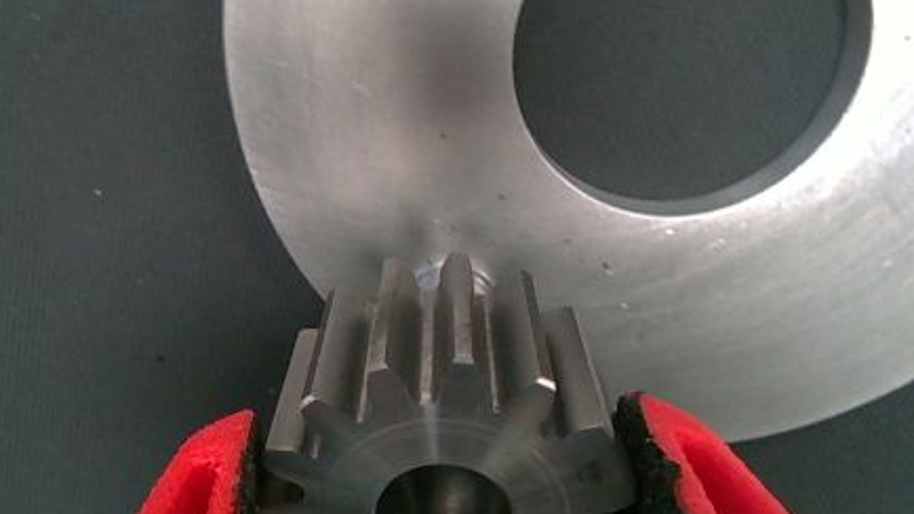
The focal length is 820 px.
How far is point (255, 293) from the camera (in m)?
0.14
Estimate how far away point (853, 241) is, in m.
0.12
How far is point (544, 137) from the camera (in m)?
0.13
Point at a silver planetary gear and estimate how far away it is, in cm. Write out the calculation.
Pixel: (441, 445)
Opposite edges: (266, 446), (624, 458)
Size in the image = √((624 - 266)² + (458 - 446)²) = 358 px
Real size ≈ 3.8 cm
Depth = focal length · real size / size in the image = 820 · 3.8 / 358 = 8.7 cm
